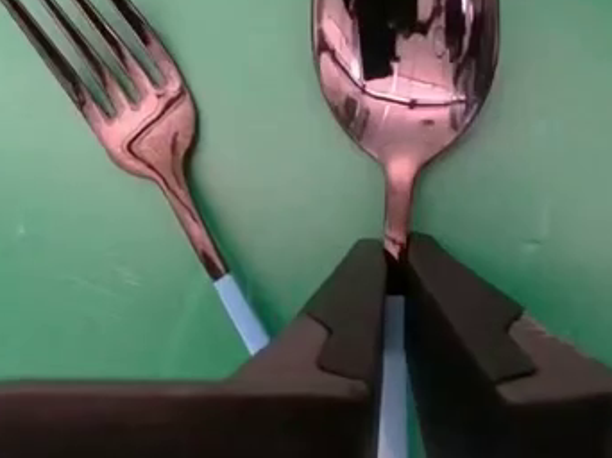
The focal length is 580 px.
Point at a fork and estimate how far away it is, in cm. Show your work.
Position in the image: (142, 120)
Endpoints: (106, 151), (191, 92)
Apparent size = √((191 − 106)² + (151 − 92)²) = 103 px
Real size ≈ 1.9 cm
Distance = focal length × real size ÷ apparent size = 580 × 1.9 ÷ 103 = 10.7 cm
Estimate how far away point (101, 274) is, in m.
0.104
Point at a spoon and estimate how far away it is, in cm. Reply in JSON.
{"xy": [403, 2], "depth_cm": 9.2}
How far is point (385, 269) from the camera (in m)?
0.090
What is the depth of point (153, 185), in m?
0.103
